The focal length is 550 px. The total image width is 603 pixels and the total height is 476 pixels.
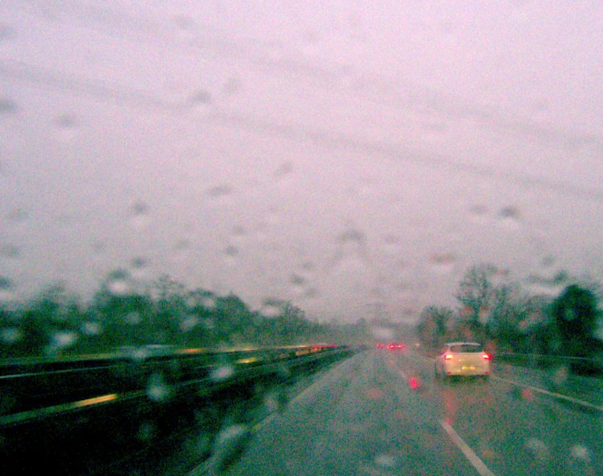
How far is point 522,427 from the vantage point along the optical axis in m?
8.64

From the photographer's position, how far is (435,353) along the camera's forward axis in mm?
18783

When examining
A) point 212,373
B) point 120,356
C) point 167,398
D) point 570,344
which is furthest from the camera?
point 570,344

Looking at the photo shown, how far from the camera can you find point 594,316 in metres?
33.2

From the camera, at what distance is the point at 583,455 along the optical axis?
637 centimetres

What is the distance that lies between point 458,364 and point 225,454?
12915 mm

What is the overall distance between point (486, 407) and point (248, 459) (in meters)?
13.5

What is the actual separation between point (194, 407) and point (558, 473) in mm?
7226

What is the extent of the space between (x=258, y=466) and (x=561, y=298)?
32.8 metres

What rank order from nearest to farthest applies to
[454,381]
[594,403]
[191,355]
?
[594,403], [191,355], [454,381]

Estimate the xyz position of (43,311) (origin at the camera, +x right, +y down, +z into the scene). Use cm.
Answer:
(-1634, 484, 3771)

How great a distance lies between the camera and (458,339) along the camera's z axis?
18.7m

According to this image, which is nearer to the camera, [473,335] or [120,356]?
[120,356]

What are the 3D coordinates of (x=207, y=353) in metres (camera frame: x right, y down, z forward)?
(-2.52, 3.12, 15.30)

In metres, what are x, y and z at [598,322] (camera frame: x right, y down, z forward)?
(19.25, 5.15, 33.36)

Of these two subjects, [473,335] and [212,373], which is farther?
[473,335]

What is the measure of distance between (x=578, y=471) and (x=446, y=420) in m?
4.02

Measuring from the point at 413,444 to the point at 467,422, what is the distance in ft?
38.0

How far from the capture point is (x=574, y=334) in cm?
3339

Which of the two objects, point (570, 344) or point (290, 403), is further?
point (570, 344)

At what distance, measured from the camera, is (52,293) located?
38252 millimetres

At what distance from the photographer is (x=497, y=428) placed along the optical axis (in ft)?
28.7

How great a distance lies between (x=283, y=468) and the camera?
645 centimetres
